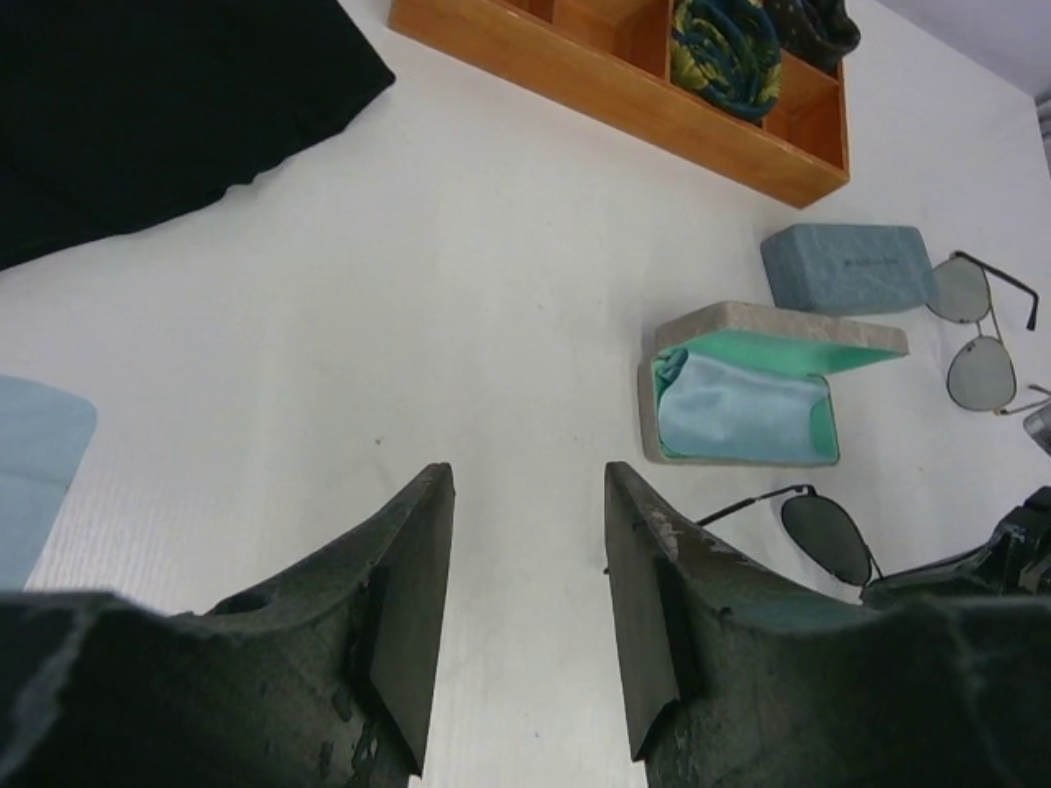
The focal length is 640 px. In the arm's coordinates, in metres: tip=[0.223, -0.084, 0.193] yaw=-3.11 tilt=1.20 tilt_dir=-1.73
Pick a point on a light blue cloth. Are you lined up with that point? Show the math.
Light blue cloth: at (720, 411)
Where the gripper would land if lowered vertically: (360, 527)
Gap right in the image ≈ 0.226 m
Gap up in the image ≈ 0.079 m
Image right, in the arm's axes = (cos(yaw), sin(yaw)) = (cos(-3.11), sin(-3.11)) = (-1.000, -0.032)
Image up, in the arm's axes = (-sin(yaw), cos(yaw)) = (0.032, -1.000)
Move = gap right × image right + gap up × image up = 0.226 × (-1.000, -0.032) + 0.079 × (0.032, -1.000) = (-0.223, -0.086) m
New position = tip + move = (0.223, -0.084) + (-0.223, -0.086) = (0.000, -0.170) m
Distance to move = √((-0.223)² + (-0.086)²) = 0.239 m
Lined up (within 0.02 m)? 0.239 ≥ 0.02, so no
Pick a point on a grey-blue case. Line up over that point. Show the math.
Grey-blue case: at (826, 270)
Where the gripper would land if lowered vertically: (360, 527)
Gap right in the image ≈ 0.314 m
Gap up in the image ≈ 0.187 m
Image right, in the arm's axes = (cos(yaw), sin(yaw)) = (cos(-3.11), sin(-3.11)) = (-1.000, -0.032)
Image up, in the arm's axes = (-sin(yaw), cos(yaw)) = (0.032, -1.000)
Move = gap right × image right + gap up × image up = 0.314 × (-1.000, -0.032) + 0.187 × (0.032, -1.000) = (-0.308, -0.197) m
New position = tip + move = (0.223, -0.084) + (-0.308, -0.197) = (-0.085, -0.281) m
Distance to move = √((-0.308)² + (-0.197)²) = 0.366 m
Lined up before the move (within 0.02 m)? 0.366 ≥ 0.02, so no
